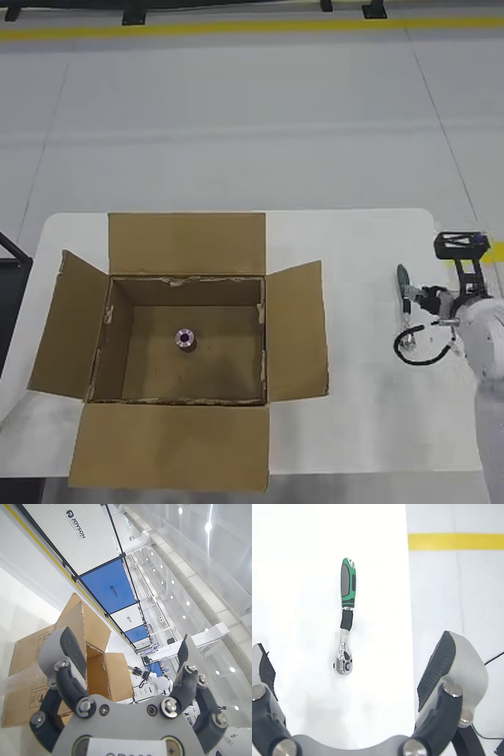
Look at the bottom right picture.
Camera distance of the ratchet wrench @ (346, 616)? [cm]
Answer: Its depth is about 28.9cm.
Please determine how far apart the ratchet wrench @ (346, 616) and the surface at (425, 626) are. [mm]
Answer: ~740mm
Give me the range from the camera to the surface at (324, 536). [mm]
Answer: Its depth is about 299mm.
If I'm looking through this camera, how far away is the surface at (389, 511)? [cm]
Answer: 32.2cm or so.
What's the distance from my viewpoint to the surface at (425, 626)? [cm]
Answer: 96.4cm from the camera.
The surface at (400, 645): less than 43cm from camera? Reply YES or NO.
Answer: YES
